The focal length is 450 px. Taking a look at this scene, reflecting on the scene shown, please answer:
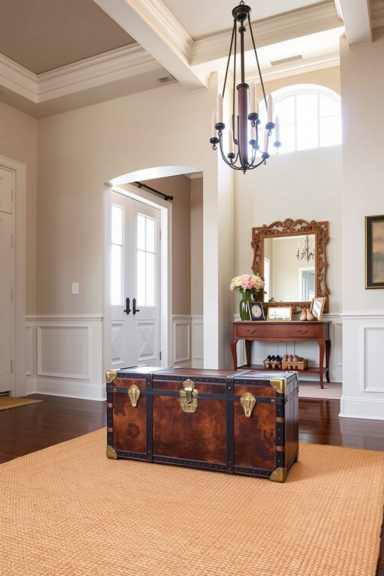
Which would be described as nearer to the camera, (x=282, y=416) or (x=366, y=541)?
(x=366, y=541)

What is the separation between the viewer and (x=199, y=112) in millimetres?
4594

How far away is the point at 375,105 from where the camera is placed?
383 centimetres

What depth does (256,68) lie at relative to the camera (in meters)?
4.76

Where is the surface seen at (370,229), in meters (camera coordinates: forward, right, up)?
(3.77, 1.48, 0.48)

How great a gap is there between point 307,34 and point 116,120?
2.16 meters

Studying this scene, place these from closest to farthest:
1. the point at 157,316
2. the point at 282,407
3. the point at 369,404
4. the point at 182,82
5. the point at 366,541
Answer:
the point at 366,541, the point at 282,407, the point at 369,404, the point at 182,82, the point at 157,316

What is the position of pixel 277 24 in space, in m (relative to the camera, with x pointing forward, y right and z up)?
(3.93, 0.74, 2.28)

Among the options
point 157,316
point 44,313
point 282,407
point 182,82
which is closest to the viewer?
point 282,407

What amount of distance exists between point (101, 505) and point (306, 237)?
13.1 feet

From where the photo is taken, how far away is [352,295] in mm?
3828

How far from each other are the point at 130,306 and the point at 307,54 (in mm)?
3617

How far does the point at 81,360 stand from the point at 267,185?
117 inches

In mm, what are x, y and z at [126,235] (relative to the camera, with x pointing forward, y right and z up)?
(6031, -874, 693)

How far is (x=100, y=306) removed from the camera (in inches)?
193

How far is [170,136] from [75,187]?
4.18ft

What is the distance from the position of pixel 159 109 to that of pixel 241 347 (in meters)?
2.85

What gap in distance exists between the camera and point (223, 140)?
460cm

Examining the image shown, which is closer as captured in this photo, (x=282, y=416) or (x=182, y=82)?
(x=282, y=416)

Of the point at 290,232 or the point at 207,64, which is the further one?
the point at 290,232

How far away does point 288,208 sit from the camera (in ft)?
17.5

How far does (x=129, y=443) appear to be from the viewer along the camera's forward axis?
2.60 m

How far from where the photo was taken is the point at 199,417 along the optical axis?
7.98 feet
